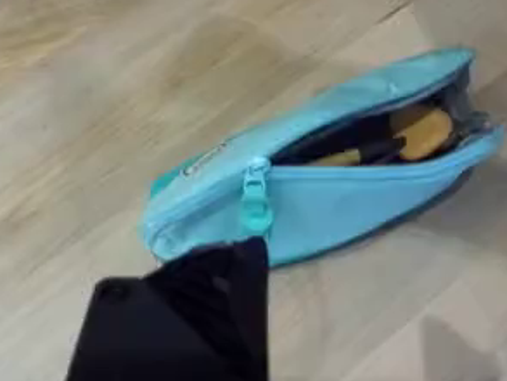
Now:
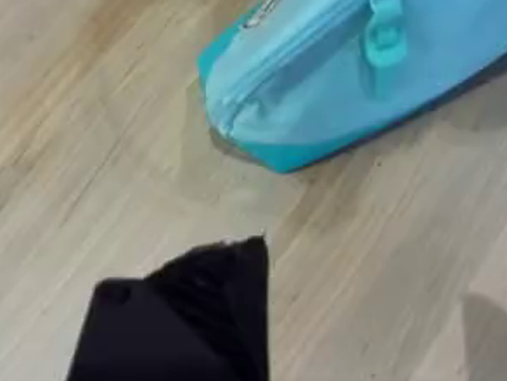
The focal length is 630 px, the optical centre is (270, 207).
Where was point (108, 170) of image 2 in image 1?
[68, 246]
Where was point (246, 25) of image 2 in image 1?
[185, 171]
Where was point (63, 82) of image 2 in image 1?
[57, 168]
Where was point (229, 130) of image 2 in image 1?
[151, 247]
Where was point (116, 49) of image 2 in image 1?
[104, 152]
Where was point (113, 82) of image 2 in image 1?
[94, 178]
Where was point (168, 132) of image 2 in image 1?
[121, 229]
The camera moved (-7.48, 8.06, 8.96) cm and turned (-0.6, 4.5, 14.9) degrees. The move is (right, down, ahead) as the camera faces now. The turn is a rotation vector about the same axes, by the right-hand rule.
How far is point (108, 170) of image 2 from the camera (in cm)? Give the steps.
Match in image 1: (68, 246)
Lens distortion: small
Corrected for the turn = (68, 246) rotated by (0.6, -4.5, -14.9) degrees = (29, 299)
Disparity in y = 299 - 170 = 129 px
Pixels from centre = 299 - 207 = 92 px
Depth = (focal length * move down - pixels from centre * move ahead) / disparity = (630 * 8.06 - 92 * 8.96) / 129 = (5077.8 - 824.32) / 129 = 4253.48 / 129 = 33.0 cm
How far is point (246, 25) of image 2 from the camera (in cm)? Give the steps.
Match in image 1: (185, 171)
Lens distortion: small
Corrected for the turn = (185, 171) rotated by (0.6, -4.5, -14.9) degrees = (127, 194)
Disparity in y = 194 - 25 = 169 px
Pixels from centre = 194 - 207 = -13 px
Depth = (focal length * move down - pixels from centre * move ahead) / disparity = (630 * 8.06 - (-13) * 8.96) / 169 = (5077.8 - (-116.48)) / 169 = 5194.28 / 169 = 30.7 cm
